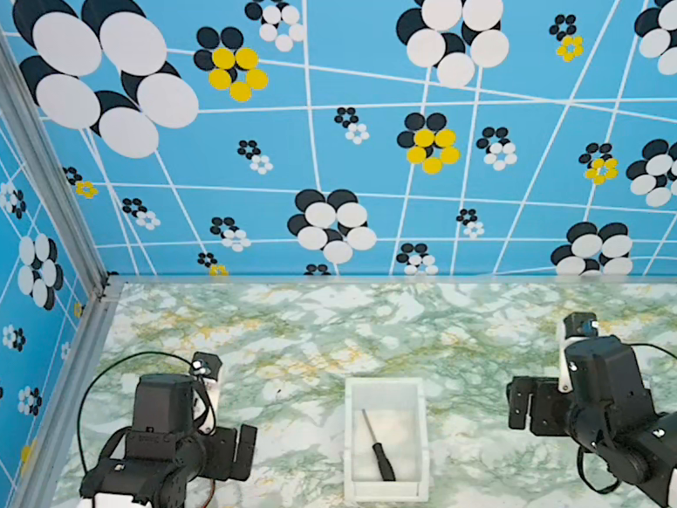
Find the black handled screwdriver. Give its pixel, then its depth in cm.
(387, 470), 95.7 cm
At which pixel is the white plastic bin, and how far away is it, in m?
(396, 409), 1.040 m
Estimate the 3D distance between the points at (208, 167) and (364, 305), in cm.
36.5
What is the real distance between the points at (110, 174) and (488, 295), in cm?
70.3
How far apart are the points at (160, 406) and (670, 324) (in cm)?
92.0
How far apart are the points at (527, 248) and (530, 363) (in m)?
0.24
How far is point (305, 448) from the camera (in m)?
1.00
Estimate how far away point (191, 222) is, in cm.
117.4
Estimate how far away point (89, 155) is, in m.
1.05
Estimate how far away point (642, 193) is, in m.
1.12
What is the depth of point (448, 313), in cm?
117.7
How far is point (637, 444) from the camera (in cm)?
58.9
